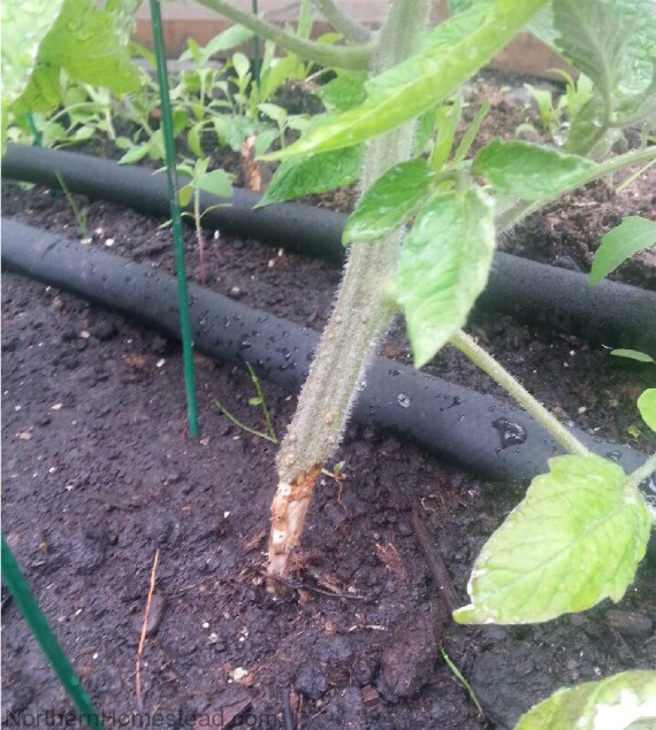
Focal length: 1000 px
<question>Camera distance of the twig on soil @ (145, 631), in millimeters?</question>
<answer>309 millimeters</answer>
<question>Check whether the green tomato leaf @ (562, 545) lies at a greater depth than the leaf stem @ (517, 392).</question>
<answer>no</answer>
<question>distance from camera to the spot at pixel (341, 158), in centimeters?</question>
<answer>28.5 centimeters</answer>
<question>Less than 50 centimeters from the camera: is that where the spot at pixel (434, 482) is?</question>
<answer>yes</answer>
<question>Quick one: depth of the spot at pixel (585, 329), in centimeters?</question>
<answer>40.7 centimeters</answer>
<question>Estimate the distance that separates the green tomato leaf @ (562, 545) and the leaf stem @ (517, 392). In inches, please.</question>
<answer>2.2 inches</answer>
